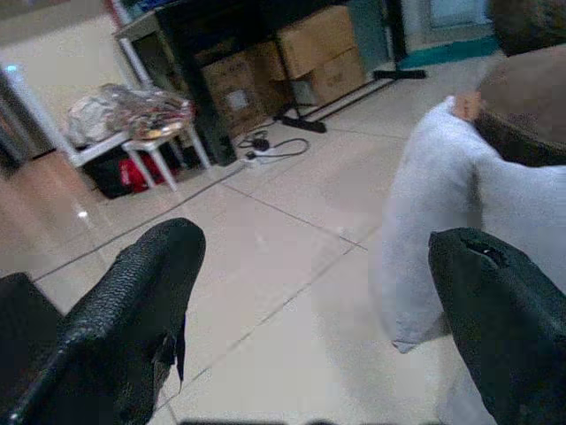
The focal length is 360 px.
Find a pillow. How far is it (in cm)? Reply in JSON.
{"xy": [433, 194], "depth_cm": 52.3}
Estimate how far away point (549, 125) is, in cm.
43.9
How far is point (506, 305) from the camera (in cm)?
7.1
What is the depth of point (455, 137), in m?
0.503
